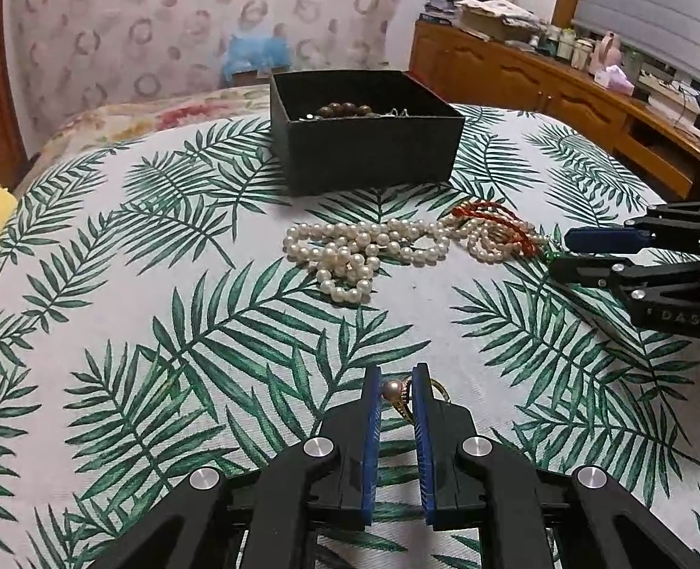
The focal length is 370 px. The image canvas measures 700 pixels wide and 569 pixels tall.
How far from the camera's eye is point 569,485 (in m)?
0.061

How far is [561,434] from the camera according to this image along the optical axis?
0.139 meters

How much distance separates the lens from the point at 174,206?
241 mm

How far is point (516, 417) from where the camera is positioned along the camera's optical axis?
0.480 feet

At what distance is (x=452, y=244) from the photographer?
0.227 m

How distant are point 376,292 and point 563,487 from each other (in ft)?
0.465

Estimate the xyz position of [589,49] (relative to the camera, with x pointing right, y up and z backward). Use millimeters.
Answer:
(1060, 1099, -1188)

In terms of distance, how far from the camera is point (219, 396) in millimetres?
149

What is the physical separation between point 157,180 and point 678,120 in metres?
1.712

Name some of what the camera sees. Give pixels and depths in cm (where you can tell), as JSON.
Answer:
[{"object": "pinkish pearl", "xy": [391, 396]}, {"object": "wooden cabinet", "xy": [549, 83], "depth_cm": 121.0}, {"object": "pearl strands", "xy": [355, 247]}, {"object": "leaf-print cloth", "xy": [155, 294], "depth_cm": 18.6}, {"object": "open black box", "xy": [368, 143], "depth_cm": 23.4}]

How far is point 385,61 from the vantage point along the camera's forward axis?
1999 mm

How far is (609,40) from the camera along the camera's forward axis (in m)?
1.034

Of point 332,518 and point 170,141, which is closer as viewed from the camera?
point 332,518

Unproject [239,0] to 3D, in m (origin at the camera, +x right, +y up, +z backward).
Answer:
(-0.647, 1.495, -1.495)

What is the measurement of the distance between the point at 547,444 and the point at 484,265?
0.114m

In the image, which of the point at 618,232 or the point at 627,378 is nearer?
the point at 627,378

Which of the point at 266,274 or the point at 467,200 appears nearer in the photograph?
the point at 266,274
